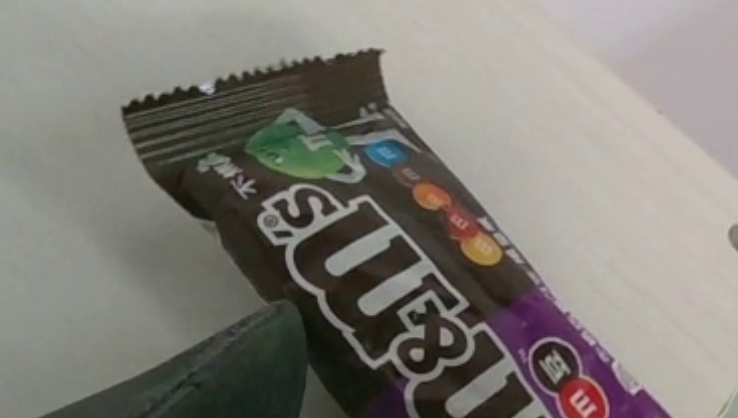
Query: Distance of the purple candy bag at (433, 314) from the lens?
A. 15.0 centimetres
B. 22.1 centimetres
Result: A
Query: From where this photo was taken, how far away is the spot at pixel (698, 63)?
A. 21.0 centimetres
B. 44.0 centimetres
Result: B
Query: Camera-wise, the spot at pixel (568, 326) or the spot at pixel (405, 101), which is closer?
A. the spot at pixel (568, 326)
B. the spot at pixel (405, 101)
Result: A
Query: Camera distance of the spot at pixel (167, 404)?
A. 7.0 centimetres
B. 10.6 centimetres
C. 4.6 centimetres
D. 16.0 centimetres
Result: B
